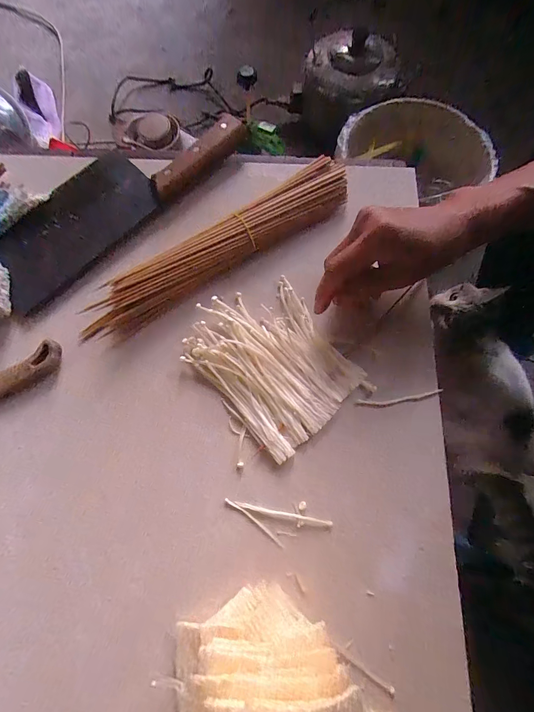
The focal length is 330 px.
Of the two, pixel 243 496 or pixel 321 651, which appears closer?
pixel 321 651

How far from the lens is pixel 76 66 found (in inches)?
35.06

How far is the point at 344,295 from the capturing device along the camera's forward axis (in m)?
0.273

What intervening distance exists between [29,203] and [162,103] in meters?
0.804

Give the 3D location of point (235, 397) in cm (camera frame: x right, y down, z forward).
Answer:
(-2.7, 3.6, 29.1)

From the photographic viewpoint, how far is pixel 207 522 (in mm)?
272

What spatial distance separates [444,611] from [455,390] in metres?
0.323

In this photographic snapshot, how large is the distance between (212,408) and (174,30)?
1146mm

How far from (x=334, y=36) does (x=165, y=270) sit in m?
0.827

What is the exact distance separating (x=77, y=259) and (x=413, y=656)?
44.0 cm

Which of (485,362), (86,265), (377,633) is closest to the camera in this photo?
(377,633)

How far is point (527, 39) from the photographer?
551 mm

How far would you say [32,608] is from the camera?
10.16 inches

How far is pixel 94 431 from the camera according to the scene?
29.4cm

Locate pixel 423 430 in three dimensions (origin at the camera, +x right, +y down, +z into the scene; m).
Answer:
(0.139, 0.066, 0.295)

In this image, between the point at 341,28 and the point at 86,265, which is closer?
the point at 86,265

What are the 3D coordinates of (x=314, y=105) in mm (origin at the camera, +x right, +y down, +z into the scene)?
(124, -651, 862)

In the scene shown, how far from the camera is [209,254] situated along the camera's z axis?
30.6 cm

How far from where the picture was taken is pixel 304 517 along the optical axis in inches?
10.59

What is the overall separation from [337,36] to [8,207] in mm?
839

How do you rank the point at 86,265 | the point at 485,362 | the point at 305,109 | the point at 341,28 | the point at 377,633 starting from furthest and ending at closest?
the point at 305,109, the point at 341,28, the point at 485,362, the point at 86,265, the point at 377,633

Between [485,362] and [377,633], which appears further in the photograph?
[485,362]

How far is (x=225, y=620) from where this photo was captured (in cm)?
23.7
